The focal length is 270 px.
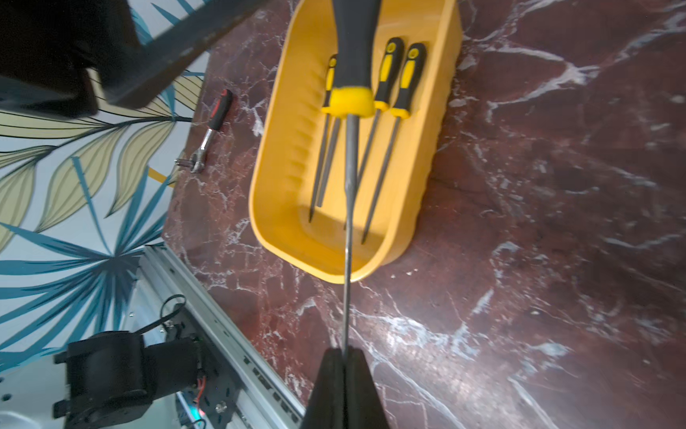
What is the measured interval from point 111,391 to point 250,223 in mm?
215

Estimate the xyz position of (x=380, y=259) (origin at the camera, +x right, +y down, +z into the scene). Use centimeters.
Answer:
(2.5, 2.7, 17.6)

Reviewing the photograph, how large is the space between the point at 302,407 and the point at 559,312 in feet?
0.824

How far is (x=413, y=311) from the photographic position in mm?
226

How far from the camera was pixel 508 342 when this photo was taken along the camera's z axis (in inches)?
7.31

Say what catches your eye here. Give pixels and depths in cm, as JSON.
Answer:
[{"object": "storage box", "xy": [274, 181], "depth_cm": 28.1}, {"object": "tabletop", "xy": [543, 181], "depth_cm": 18.4}]

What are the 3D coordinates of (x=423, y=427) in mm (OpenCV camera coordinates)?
(63, 156, 212)

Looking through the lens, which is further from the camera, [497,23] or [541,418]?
[497,23]

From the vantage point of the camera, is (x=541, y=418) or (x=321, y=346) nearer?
(x=541, y=418)

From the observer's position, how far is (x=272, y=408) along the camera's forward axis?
1.014 ft

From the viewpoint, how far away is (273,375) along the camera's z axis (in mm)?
315

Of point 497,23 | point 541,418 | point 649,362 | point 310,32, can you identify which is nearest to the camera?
point 649,362

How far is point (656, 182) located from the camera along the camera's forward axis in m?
0.153

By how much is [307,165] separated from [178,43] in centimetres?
21.0

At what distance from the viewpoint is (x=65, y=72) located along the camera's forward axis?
8.7 centimetres

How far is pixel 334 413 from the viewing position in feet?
0.221

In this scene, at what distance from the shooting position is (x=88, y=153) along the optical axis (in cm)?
47.1

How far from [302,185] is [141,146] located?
428mm
